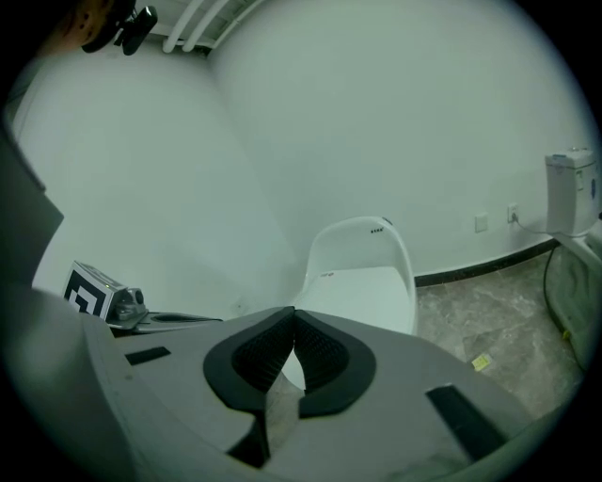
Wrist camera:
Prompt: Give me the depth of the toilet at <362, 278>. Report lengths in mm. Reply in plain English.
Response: Maybe 434 mm.

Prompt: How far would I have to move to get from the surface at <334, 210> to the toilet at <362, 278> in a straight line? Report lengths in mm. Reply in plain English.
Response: I'd say 460 mm.

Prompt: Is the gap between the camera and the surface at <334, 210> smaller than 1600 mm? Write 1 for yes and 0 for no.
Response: 1

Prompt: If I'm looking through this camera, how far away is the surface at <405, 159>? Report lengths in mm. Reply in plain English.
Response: Depth: 500 mm.

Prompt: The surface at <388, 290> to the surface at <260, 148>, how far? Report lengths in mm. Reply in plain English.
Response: roughly 1029 mm

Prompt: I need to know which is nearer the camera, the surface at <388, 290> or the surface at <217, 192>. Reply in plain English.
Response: The surface at <388, 290>, it seems.

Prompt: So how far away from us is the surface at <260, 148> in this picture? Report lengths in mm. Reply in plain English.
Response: It's 823 mm away.

